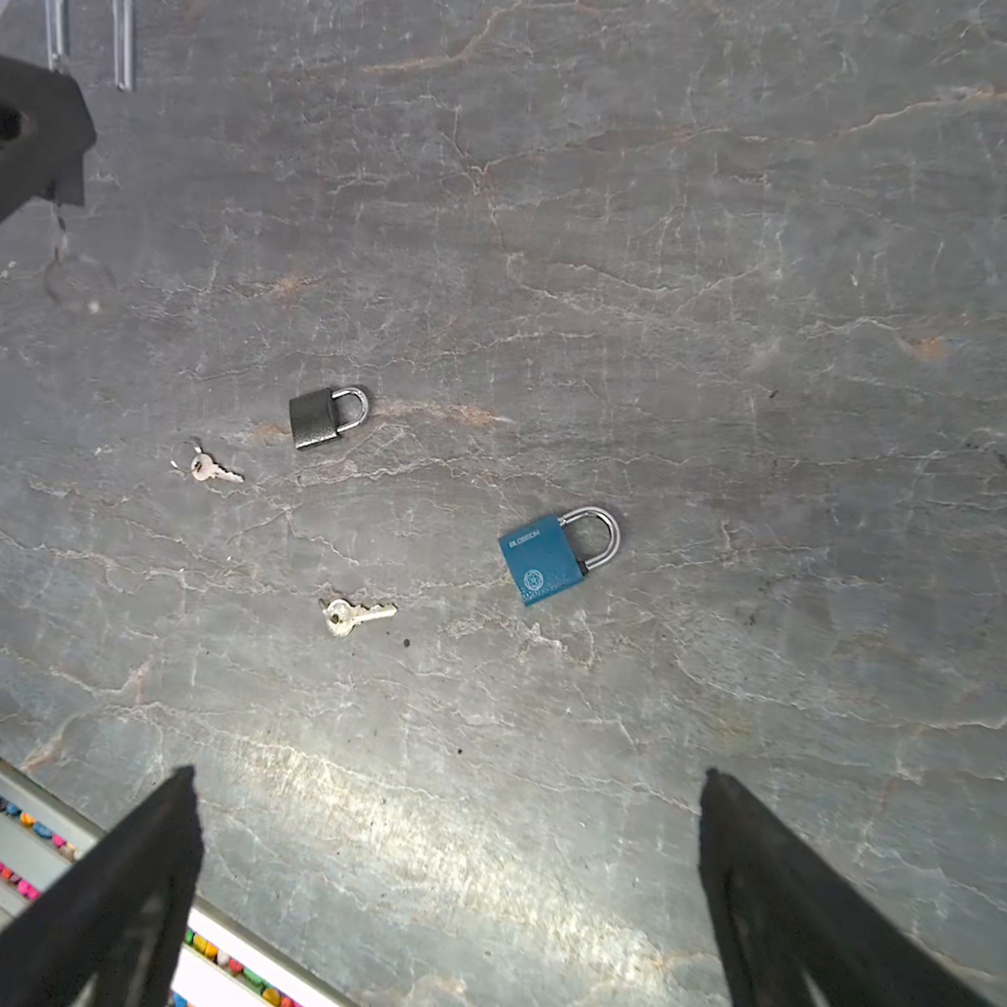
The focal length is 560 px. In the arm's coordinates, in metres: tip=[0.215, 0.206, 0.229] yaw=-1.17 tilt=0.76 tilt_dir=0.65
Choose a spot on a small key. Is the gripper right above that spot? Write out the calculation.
Small key: at (346, 617)
Spot straight below the gripper: (537, 697)
Error right in the image ≈ -0.110 m
Error up in the image ≈ 0.041 m
Image right, in the arm's axes = (cos(yaw), sin(yaw)) = (cos(-1.17), sin(-1.17)) = (0.390, -0.921)
Image up, in the arm's axes = (-sin(yaw), cos(yaw)) = (0.921, 0.390)
Move = error right × image right + error up × image up = -0.110 × (0.390, -0.921) + 0.041 × (0.921, 0.390) = (-0.005, 0.117) m
New position = tip + move = (0.215, 0.206) + (-0.005, 0.117) = (0.210, 0.323) m
Distance to move = √((-0.005)² + 0.117²) = 0.117 m
Lined up (within 0.02 m)? 0.117 ≥ 0.02, so no
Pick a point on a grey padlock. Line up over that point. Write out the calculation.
Grey padlock: at (313, 414)
Spot straight below the gripper: (537, 697)
Error right in the image ≈ -0.131 m
Error up in the image ≈ 0.158 m
Image right, in the arm's axes = (cos(yaw), sin(yaw)) = (cos(-1.17), sin(-1.17)) = (0.390, -0.921)
Image up, in the arm's axes = (-sin(yaw), cos(yaw)) = (0.921, 0.390)
Move = error right × image right + error up × image up = -0.131 × (0.390, -0.921) + 0.158 × (0.921, 0.390) = (0.094, 0.182) m
New position = tip + move = (0.215, 0.206) + (0.094, 0.182) = (0.309, 0.388) m
Distance to move = √(0.094² + 0.182²) = 0.205 m
Lined up before the move (within 0.02 m)? 0.205 ≥ 0.02, so no
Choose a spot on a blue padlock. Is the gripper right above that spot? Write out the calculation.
Blue padlock: at (536, 550)
Spot straight below the gripper: (537, 697)
Error right in the image ≈ 0.004 m
Error up in the image ≈ 0.071 m
Image right, in the arm's axes = (cos(yaw), sin(yaw)) = (cos(-1.17), sin(-1.17)) = (0.390, -0.921)
Image up, in the arm's axes = (-sin(yaw), cos(yaw)) = (0.921, 0.390)
Move = error right × image right + error up × image up = 0.004 × (0.390, -0.921) + 0.071 × (0.921, 0.390) = (0.067, 0.024) m
New position = tip + move = (0.215, 0.206) + (0.067, 0.024) = (0.282, 0.230) m
Distance to move = √(0.067² + 0.024²) = 0.071 m
Lined up (within 0.02 m)? 0.071 ≥ 0.02, so no
